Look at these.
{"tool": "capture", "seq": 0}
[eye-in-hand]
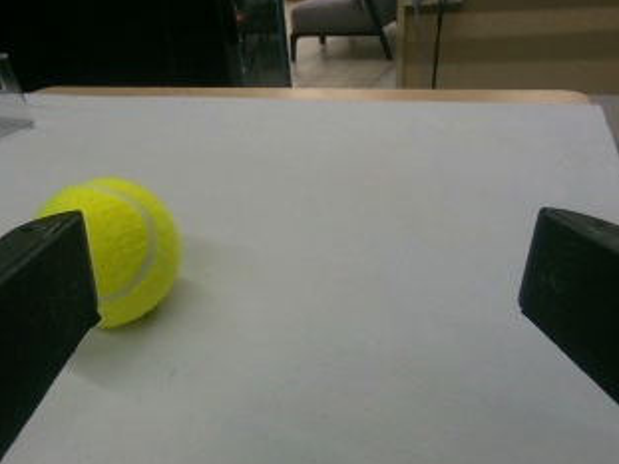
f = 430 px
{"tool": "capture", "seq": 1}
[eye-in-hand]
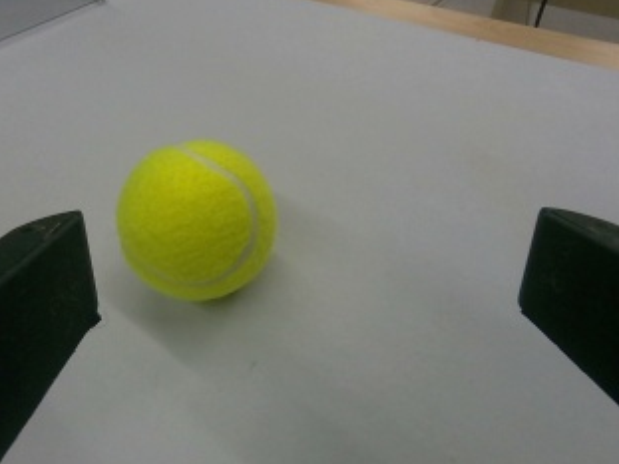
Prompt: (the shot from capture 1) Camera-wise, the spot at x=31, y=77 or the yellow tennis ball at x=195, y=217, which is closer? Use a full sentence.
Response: When the spot at x=31, y=77 and the yellow tennis ball at x=195, y=217 are compared by distance to the camera, the closer is the yellow tennis ball at x=195, y=217.

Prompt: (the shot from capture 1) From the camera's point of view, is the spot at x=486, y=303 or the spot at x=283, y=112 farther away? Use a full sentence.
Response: Of the pair the spot at x=283, y=112 and the spot at x=486, y=303, the one farther out is the spot at x=283, y=112.

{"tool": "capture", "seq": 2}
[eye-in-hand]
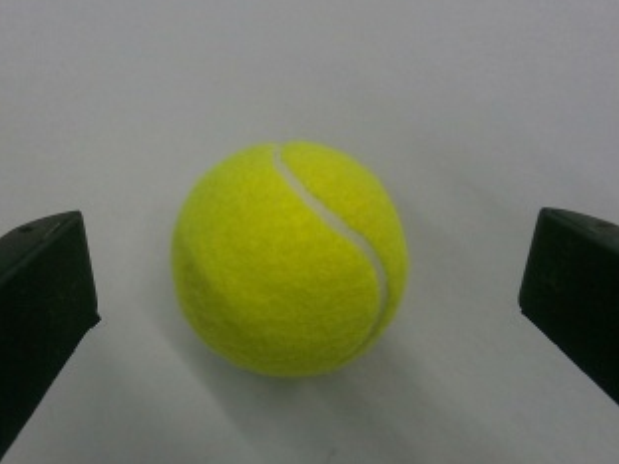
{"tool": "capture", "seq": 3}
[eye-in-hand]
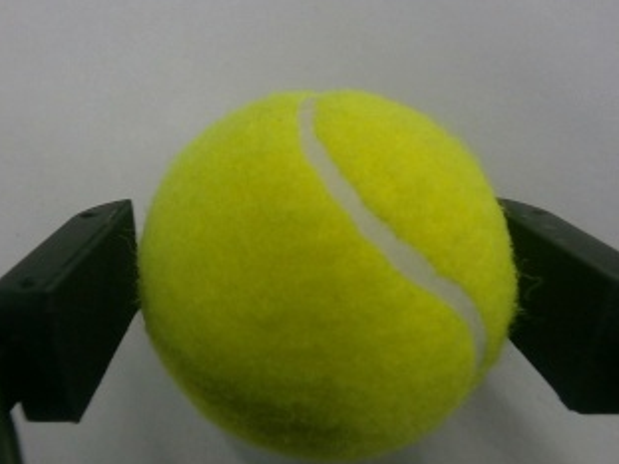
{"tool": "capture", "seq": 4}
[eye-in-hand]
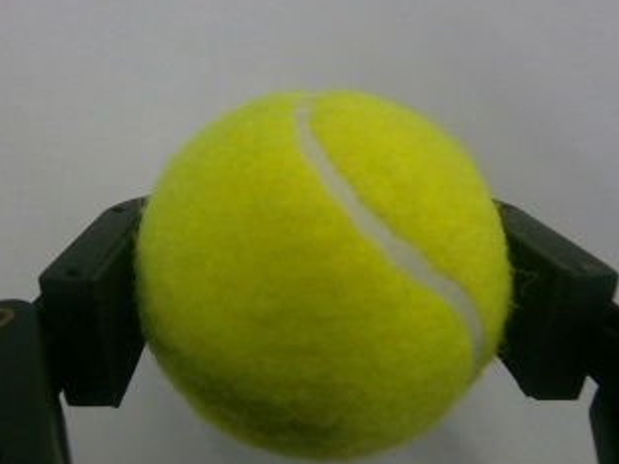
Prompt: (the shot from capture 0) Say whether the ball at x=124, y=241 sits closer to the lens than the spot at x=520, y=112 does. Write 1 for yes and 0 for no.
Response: 1

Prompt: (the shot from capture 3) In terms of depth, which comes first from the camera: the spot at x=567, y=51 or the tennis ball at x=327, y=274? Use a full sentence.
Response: Comparing how far the spot at x=567, y=51 and the tennis ball at x=327, y=274 are from the camera, the nearer is the tennis ball at x=327, y=274.

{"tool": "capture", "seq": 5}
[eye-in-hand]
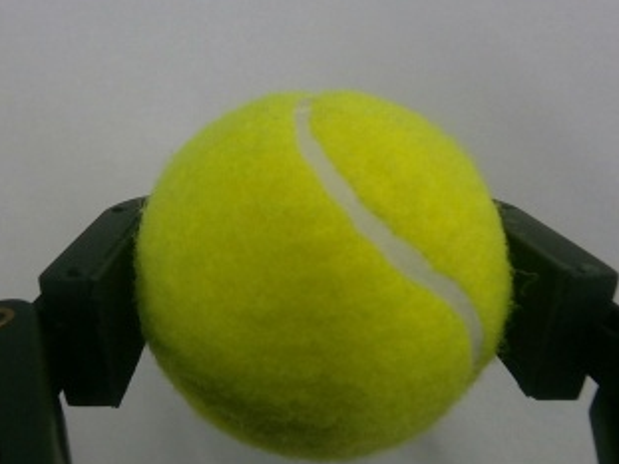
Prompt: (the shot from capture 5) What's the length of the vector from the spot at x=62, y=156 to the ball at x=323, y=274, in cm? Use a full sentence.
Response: The ball at x=323, y=274 lies at a distance from the spot at x=62, y=156 of about 16 centimetres.

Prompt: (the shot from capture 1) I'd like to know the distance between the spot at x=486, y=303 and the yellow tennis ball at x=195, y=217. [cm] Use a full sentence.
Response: Measured in 3D, the distance from the spot at x=486, y=303 to the yellow tennis ball at x=195, y=217 is 13 centimetres.

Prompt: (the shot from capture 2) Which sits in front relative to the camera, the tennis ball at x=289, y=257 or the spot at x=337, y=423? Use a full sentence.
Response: Checking the tennis ball at x=289, y=257 against the spot at x=337, y=423, the one with less depth is the tennis ball at x=289, y=257.

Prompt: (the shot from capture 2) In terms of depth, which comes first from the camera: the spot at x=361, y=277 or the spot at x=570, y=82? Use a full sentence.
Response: Of the spot at x=570, y=82 and the spot at x=361, y=277, the one nearer the lens is the spot at x=361, y=277.

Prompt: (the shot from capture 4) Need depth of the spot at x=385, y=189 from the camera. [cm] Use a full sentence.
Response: The range from the camera to the spot at x=385, y=189 is 6 centimetres.

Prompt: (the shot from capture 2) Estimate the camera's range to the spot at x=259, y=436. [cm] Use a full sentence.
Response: Judging by eye, the spot at x=259, y=436 is 14 centimetres from the camera.

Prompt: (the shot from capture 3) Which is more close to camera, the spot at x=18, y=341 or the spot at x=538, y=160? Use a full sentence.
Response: The nearer to the camera, of the spot at x=18, y=341 and the spot at x=538, y=160, is the spot at x=18, y=341.

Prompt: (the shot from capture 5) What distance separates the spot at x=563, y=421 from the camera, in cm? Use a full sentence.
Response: The distance between the lens and the spot at x=563, y=421 is 15 centimetres.

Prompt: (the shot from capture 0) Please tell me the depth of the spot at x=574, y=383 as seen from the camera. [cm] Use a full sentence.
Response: Relative to the camera, the spot at x=574, y=383 sits at a depth of 15 centimetres.

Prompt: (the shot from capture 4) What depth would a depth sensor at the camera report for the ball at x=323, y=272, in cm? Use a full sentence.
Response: Relative to the camera, the ball at x=323, y=272 sits at a depth of 6 centimetres.

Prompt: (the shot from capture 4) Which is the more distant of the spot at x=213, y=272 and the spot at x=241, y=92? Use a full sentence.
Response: Between the spot at x=213, y=272 and the spot at x=241, y=92, the greater distance from the camera belongs to the spot at x=241, y=92.

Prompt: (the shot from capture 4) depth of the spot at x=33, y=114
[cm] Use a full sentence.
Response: In camera coordinates, the spot at x=33, y=114 has a depth of 16 centimetres.

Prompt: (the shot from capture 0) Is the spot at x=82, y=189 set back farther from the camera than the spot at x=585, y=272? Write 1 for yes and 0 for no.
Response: 1

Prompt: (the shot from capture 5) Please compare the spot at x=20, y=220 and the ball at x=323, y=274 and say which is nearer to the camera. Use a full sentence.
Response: The spot at x=20, y=220 and the ball at x=323, y=274 differ in depth, and the closer of them is the ball at x=323, y=274.

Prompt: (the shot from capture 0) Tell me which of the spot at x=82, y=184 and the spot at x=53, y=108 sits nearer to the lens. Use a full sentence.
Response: Depth-wise, of the spot at x=82, y=184 and the spot at x=53, y=108, the nearer is the spot at x=82, y=184.

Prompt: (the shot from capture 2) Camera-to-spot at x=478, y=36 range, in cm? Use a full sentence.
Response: The distance between the camera and the spot at x=478, y=36 comes out to 22 centimetres.

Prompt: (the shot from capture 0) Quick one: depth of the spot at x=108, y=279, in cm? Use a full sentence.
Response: The distance from the camera to the spot at x=108, y=279 is 16 centimetres.

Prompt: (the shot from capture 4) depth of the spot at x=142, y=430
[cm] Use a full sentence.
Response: Seen from the camera, the spot at x=142, y=430 lies at a depth of 13 centimetres.

